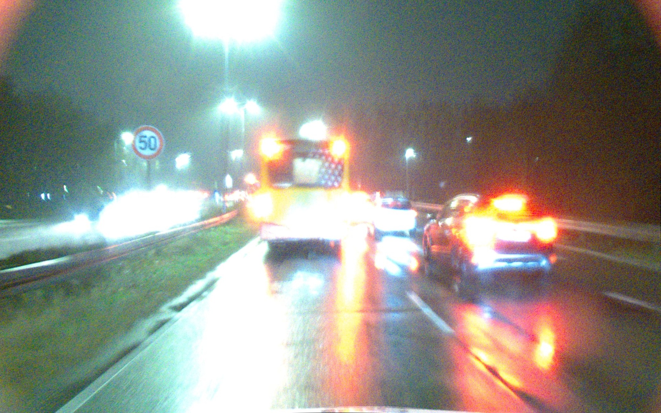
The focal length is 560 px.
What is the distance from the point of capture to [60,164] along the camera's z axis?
40829 mm

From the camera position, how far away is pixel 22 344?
18.6 feet

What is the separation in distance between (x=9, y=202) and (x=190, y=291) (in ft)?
117

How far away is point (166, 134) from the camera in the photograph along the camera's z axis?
41.0ft

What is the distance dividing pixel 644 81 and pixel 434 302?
21.9 m

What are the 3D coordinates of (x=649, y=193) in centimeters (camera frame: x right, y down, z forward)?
(1575, -46, 2792)

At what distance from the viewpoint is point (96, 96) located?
474 inches

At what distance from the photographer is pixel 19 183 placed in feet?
126

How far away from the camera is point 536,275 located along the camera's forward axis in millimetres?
9580

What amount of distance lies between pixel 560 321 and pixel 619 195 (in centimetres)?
2342

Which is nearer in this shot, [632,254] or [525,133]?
[632,254]

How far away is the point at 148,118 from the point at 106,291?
5025 mm

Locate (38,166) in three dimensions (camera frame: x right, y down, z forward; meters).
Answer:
(-20.84, -2.48, 38.96)

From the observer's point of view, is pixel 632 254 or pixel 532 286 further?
pixel 632 254

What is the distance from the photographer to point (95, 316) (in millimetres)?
7221

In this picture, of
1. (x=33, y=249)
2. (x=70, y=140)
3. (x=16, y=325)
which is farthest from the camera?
(x=70, y=140)

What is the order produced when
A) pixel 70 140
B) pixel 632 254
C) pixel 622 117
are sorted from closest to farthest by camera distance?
pixel 632 254
pixel 622 117
pixel 70 140

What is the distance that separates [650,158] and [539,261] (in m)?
17.0

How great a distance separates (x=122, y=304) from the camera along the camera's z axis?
8.07 meters

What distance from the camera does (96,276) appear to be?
28.8ft

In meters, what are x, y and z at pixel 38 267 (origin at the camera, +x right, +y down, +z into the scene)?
(-3.79, 0.78, 7.07)

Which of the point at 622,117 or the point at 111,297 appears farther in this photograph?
the point at 622,117

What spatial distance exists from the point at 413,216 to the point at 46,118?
28191 millimetres
